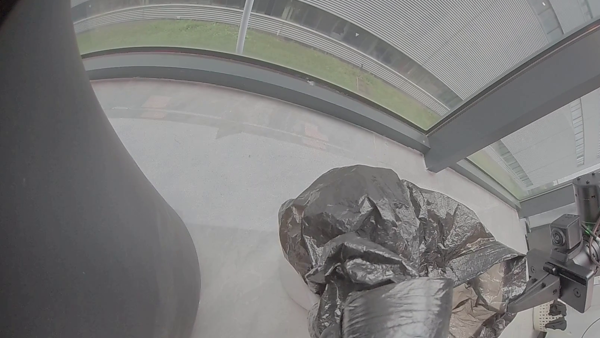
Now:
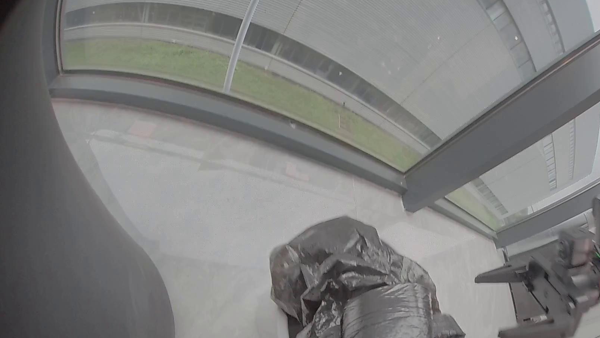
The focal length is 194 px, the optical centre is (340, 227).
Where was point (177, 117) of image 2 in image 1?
[194, 82]
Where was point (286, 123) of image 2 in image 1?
[304, 81]
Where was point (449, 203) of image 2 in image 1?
[473, 165]
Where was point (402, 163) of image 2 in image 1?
[423, 123]
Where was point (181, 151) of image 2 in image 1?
[201, 113]
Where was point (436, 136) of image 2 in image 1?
[458, 97]
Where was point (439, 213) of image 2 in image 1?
[461, 175]
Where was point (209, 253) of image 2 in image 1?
[233, 207]
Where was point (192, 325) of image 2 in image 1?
[217, 275]
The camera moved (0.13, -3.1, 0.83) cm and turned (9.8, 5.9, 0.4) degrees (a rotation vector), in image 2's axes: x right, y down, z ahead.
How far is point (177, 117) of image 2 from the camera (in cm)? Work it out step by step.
Same point in image 1: (194, 82)
Lens distortion: too large to triangulate
Depth ≈ 38.2 cm
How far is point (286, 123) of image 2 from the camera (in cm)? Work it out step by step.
Same point in image 1: (304, 81)
Lens distortion: too large to triangulate
Depth ≈ 52.3 cm
